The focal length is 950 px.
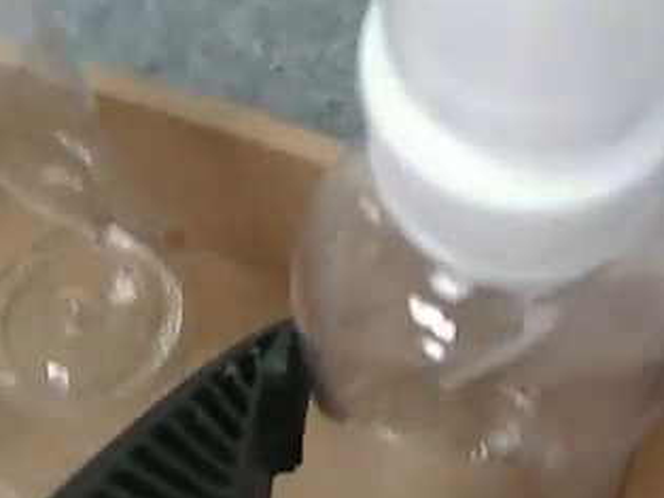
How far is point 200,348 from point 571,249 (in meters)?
0.134

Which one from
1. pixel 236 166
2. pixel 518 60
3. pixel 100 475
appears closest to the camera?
pixel 518 60

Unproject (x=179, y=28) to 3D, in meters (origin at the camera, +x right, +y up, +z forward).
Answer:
(-0.037, 0.054, 0.234)

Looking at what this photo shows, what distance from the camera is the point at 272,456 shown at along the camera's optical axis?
0.116 m

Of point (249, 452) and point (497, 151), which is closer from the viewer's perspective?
point (497, 151)

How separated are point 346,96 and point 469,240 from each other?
0.508ft

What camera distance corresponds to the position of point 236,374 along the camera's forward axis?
4.58 inches

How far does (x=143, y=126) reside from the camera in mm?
161

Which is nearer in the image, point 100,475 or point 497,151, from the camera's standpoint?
point 497,151

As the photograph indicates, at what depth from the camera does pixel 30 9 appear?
127mm

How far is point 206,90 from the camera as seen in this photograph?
0.224 m

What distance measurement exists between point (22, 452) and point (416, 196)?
0.458 ft

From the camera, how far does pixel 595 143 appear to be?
2.31 inches

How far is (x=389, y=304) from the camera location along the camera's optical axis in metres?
0.093

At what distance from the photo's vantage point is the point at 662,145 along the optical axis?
0.062m

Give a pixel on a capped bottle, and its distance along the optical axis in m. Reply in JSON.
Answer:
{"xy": [499, 187], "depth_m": 0.062}

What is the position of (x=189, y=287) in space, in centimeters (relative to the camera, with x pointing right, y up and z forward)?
(-2.8, -0.7, 19.8)

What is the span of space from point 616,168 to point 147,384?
0.470ft
